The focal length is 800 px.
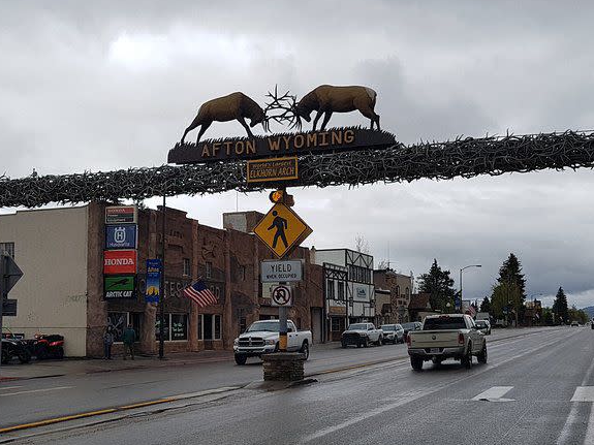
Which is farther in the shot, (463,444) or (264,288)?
(264,288)

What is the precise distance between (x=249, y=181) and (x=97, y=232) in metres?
19.4

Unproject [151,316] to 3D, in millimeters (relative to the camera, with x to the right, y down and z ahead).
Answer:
(-7476, 4820, 40454)

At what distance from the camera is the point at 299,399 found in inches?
640

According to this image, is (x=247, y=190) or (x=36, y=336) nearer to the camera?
(x=247, y=190)

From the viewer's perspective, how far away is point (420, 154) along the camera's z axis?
20.2 metres

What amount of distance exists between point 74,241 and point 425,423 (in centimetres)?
2938

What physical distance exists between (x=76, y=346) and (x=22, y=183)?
15271 millimetres

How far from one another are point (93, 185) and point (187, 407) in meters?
10.6

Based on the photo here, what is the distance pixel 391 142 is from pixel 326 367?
425 inches

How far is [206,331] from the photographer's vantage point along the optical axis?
4657 centimetres

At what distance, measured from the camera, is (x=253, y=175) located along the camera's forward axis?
2118 centimetres

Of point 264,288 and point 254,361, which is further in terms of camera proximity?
point 264,288

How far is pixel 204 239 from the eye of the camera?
46158 mm

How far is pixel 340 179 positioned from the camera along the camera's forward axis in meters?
21.0

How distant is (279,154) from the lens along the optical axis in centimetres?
2165

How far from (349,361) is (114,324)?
528 inches

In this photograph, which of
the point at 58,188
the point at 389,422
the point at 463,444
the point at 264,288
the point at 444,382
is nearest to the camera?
the point at 463,444

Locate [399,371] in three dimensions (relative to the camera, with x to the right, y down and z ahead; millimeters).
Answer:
(3152, 4604, 24667)

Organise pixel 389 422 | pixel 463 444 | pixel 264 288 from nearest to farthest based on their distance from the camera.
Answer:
pixel 463 444
pixel 389 422
pixel 264 288

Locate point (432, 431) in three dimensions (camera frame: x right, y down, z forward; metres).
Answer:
(1.93, 2.99, 11.42)

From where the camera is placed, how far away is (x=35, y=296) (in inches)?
1530

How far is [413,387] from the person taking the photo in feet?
60.9
